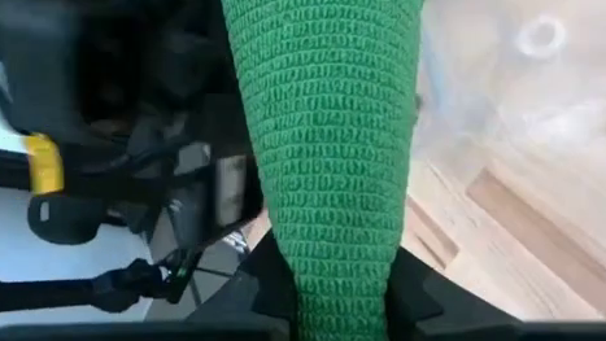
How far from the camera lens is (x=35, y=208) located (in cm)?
173.1

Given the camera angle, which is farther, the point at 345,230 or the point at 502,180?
the point at 502,180

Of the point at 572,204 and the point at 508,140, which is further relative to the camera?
the point at 508,140

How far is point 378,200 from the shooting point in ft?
0.264

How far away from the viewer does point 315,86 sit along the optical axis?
7.9 cm

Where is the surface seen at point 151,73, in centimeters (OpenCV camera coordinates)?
(-6.0, -3.9, 16.3)

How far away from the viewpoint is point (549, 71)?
0.374 m

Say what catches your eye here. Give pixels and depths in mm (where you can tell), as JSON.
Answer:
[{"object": "bandage", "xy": [325, 122], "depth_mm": 79}, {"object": "band", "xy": [341, 304]}]

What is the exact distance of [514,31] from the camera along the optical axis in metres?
0.405

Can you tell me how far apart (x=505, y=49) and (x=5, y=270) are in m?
2.959

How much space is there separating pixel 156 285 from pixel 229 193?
2.442 ft

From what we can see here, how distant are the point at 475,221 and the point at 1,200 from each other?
9.762ft

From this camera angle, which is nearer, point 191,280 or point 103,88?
point 103,88

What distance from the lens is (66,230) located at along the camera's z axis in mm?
1719

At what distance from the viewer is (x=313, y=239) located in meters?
0.076

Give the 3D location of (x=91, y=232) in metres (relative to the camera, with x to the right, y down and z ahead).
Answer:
(-0.910, 0.268, 1.758)

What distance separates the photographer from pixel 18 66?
0.132 metres

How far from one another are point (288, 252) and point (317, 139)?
0.022 meters
